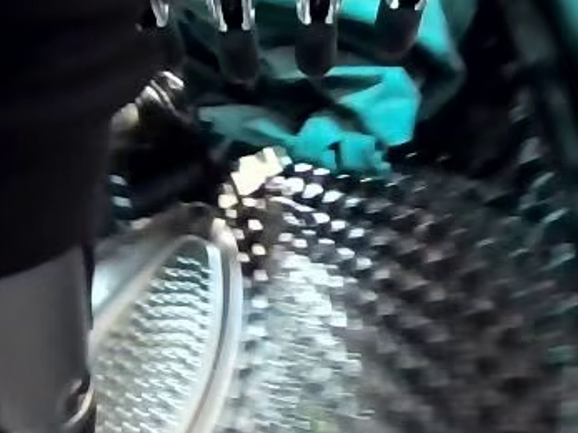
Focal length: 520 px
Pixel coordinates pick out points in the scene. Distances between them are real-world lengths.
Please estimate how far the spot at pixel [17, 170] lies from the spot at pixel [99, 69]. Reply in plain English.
It's about 1.4 centimetres.

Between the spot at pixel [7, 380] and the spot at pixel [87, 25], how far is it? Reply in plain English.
Approximately 5.0 centimetres.

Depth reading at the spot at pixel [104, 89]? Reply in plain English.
5.7 centimetres.

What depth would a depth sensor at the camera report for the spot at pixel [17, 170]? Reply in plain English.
Its depth is about 5.6 centimetres.

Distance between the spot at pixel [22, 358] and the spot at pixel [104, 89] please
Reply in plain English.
About 3.9 centimetres, straight-line.

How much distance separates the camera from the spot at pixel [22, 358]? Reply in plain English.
Its depth is about 7.0 centimetres.

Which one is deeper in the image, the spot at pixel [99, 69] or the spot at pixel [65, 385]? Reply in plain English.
Probably the spot at pixel [65, 385].

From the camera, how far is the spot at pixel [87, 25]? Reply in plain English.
Roughly 5.3 centimetres.

